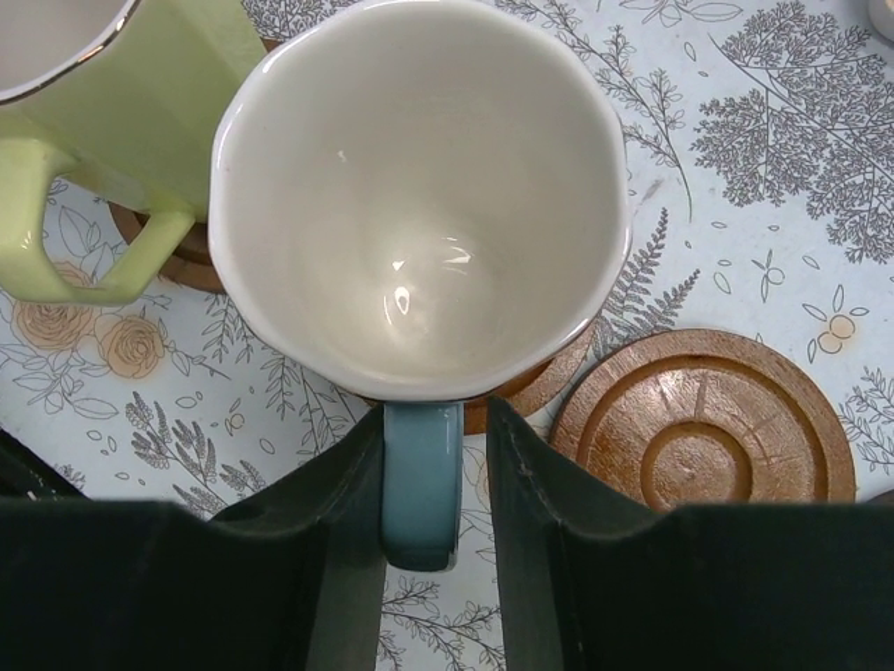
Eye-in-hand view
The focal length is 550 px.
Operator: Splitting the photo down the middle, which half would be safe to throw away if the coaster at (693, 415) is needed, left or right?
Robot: left
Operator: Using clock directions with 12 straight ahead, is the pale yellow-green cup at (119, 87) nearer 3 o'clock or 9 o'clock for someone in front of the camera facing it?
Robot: 3 o'clock
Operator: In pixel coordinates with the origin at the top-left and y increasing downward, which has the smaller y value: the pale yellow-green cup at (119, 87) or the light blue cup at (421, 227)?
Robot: the pale yellow-green cup
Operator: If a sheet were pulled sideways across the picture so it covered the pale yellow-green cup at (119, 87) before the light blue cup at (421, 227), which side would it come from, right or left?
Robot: left
